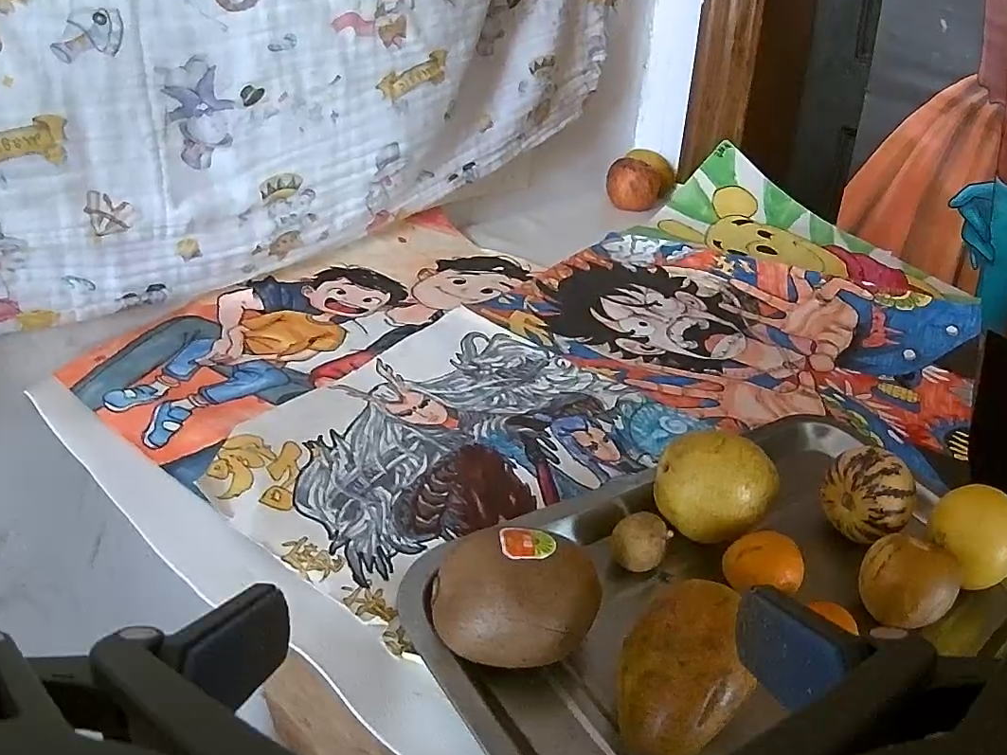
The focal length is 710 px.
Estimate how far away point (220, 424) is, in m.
0.37
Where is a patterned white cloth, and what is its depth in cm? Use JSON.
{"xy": [88, 39], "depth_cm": 30.7}
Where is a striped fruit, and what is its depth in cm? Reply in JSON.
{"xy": [867, 488], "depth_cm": 32.0}
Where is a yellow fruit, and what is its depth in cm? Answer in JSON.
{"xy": [972, 522], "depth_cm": 29.3}
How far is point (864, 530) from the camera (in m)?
0.32
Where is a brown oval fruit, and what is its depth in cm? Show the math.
Position in the image: (514, 594)
Endpoints: (433, 588), (598, 608)
Size in the image = √((598 − 433)² + (608 − 588)²) = 166 px
Physical size ≈ 6.3 cm
Depth = focal length × physical size / size in the image = 710 × 6.3 / 166 = 26.9 cm
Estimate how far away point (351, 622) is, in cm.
26.9
